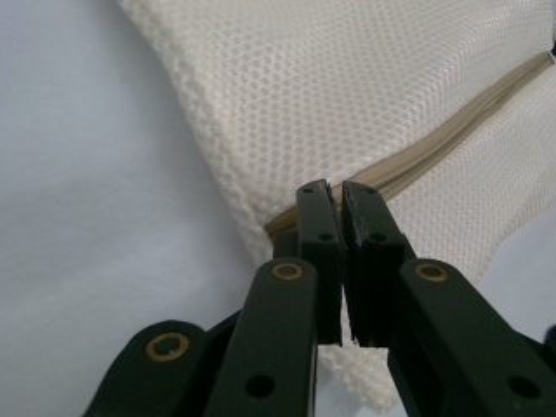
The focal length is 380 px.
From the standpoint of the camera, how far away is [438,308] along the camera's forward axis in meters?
0.06

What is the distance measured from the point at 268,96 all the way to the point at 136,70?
0.05 metres

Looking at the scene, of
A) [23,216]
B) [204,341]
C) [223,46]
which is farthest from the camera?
[223,46]

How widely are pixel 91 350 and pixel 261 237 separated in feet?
0.21

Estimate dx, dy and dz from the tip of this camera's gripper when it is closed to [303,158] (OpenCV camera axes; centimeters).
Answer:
(-0.6, -2.7, 4.1)

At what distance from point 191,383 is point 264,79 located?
0.435 ft

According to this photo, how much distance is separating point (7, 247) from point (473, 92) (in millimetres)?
248

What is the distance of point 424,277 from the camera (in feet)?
0.23

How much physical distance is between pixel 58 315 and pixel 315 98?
13.0 centimetres

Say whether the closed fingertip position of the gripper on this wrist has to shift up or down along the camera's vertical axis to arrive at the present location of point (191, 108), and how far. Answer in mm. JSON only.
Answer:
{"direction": "up", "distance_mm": 42}

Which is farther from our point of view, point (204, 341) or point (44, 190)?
point (44, 190)

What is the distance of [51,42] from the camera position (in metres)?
0.14

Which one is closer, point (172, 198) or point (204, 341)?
point (204, 341)

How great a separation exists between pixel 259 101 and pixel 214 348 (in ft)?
0.37

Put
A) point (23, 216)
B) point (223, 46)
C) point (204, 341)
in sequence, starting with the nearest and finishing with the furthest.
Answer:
point (204, 341) → point (23, 216) → point (223, 46)

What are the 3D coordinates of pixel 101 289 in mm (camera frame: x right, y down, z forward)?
(-58, 27, 126)

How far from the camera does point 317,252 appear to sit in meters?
0.08

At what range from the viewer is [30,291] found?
0.12m

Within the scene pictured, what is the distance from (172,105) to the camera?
14.9 centimetres

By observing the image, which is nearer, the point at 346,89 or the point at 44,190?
the point at 44,190

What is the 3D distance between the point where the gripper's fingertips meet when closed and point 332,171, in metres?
0.05

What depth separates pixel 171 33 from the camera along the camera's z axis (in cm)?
13.5

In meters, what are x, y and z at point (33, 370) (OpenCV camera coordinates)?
(-0.072, 0.048, 0.113)

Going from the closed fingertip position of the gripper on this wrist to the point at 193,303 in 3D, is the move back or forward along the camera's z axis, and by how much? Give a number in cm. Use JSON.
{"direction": "forward", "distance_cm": 2.6}

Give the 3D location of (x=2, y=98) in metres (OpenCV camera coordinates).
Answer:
(-0.090, -0.036, 0.126)

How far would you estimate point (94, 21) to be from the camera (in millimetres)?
145

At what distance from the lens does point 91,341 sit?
12.1 cm
